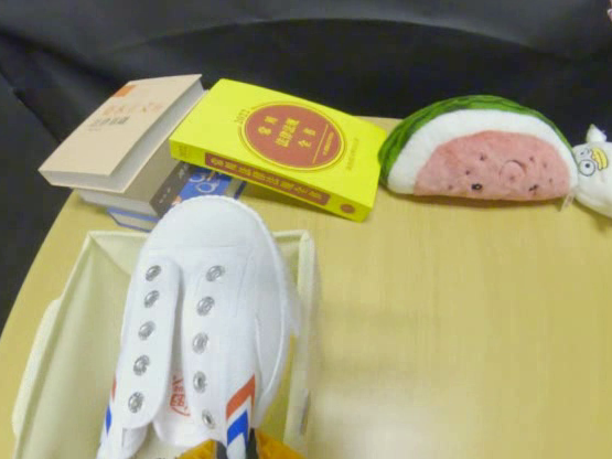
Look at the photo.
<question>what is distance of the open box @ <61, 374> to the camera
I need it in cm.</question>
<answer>About 21.0 cm</answer>
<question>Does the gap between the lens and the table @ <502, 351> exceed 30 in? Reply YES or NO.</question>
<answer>NO</answer>
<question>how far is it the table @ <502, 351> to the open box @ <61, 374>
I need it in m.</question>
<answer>About 0.434 m</answer>
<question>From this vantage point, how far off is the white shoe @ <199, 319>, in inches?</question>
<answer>About 5.7 in</answer>
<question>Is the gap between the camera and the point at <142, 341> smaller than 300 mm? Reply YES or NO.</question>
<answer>YES</answer>
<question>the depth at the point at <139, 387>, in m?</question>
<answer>About 0.122 m</answer>
